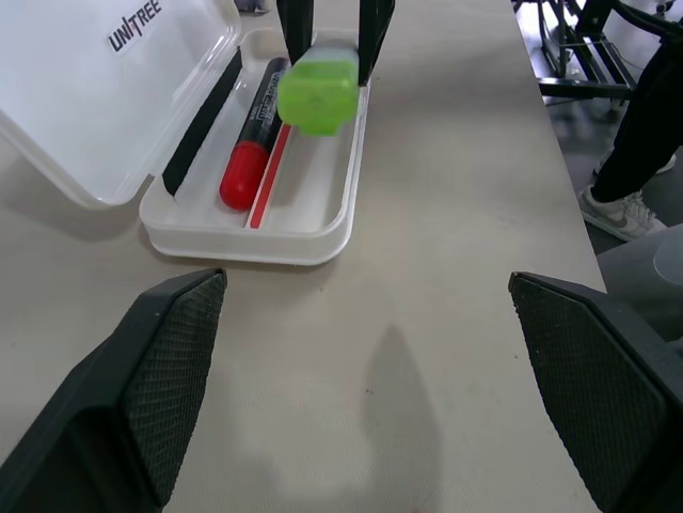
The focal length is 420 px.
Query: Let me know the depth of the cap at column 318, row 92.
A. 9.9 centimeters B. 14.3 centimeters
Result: B
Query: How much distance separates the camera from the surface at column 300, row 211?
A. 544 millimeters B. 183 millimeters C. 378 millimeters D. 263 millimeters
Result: B
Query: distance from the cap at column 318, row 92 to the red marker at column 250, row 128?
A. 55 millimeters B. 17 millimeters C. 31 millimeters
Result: A
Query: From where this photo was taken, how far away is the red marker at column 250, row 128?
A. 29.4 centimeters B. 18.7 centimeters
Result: B
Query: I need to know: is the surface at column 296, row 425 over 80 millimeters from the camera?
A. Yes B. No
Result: A
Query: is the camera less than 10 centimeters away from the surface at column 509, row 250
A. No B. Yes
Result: A
